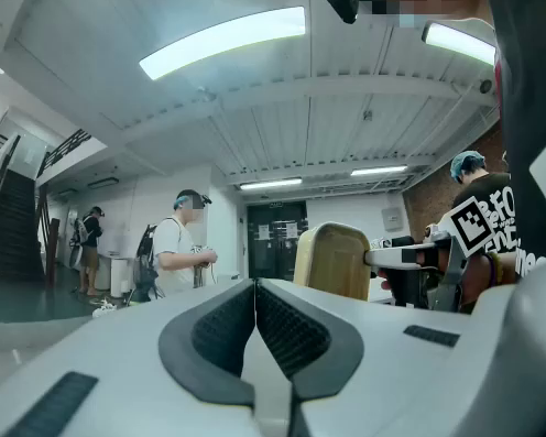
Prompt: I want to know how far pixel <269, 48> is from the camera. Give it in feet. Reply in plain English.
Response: From the viewpoint of this photo, pixel <269, 48> is 3.7 ft away.

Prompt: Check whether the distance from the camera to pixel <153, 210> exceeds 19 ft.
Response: No

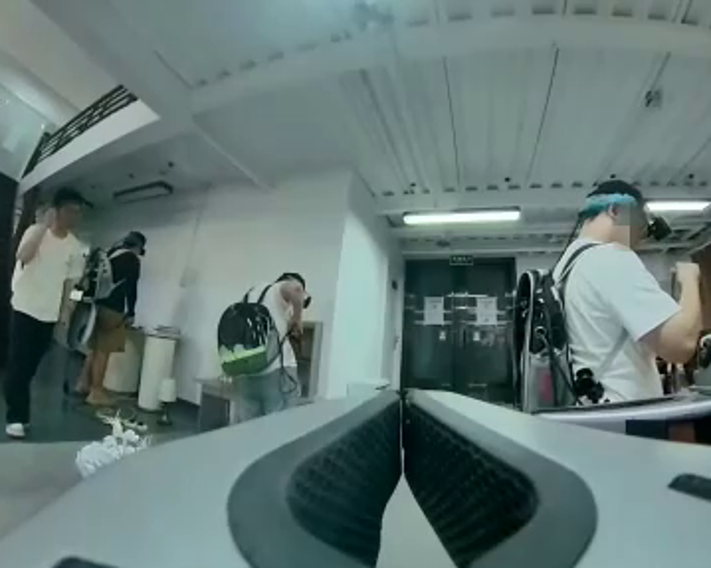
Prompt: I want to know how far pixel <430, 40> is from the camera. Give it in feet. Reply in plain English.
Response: From the viewpoint of this photo, pixel <430, 40> is 4.5 ft away.

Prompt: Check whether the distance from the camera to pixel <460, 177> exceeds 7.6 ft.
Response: Yes

